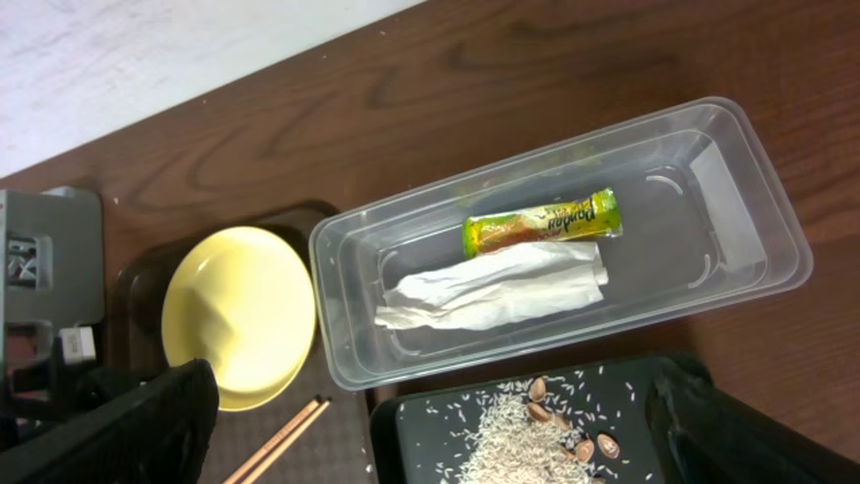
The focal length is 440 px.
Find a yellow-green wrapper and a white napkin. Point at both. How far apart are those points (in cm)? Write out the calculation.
Yellow-green wrapper: at (586, 217), depth ~ 36.3 cm
White napkin: at (535, 280), depth ~ 35.8 cm
Gap across the image ~ 6.8 cm
Depth gap = 36.3 - 35.8 = 0.5 cm
Total distance = sqrt(gap across the image**2 + depth gap**2) = sqrt(6.8**2 + 0.5**2) = 6.8 cm
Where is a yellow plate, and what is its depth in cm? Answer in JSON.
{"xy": [239, 311], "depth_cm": 46.5}
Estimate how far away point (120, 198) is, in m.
0.55
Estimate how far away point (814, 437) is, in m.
0.32
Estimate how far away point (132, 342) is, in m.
0.50
